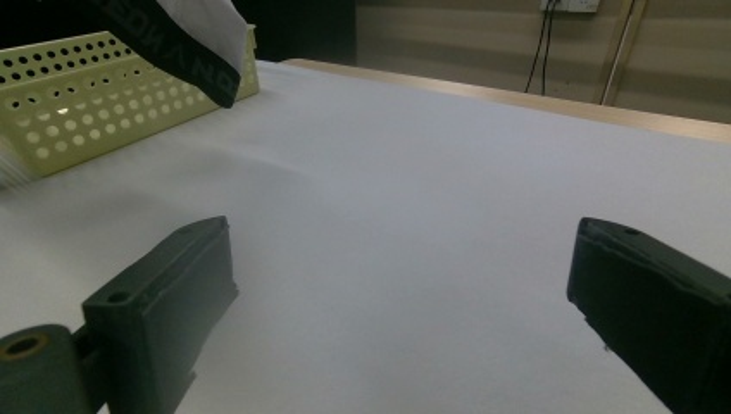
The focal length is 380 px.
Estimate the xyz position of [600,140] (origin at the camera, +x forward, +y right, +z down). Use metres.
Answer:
(0.334, 0.212, -0.059)

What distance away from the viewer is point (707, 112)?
3.818 ft

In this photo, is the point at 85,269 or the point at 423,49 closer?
the point at 85,269

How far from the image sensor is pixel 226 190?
0.309 meters

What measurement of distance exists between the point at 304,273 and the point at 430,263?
76 millimetres

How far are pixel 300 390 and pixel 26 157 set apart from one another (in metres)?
0.339

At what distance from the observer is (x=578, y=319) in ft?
0.617

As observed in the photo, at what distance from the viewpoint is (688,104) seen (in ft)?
3.873

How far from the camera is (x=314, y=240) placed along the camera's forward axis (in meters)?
0.251

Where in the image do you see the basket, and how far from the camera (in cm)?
[93, 95], 35.1 cm

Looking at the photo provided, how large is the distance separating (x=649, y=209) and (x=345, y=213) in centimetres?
20.9

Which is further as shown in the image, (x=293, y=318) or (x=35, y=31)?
(x=35, y=31)

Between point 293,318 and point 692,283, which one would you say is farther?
point 293,318

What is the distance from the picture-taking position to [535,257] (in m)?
0.225

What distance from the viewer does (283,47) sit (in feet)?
3.838

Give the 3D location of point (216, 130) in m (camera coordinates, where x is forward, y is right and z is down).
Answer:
(0.412, -0.164, -0.084)

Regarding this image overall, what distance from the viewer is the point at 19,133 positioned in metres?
0.320

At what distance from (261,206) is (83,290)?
12.1 cm
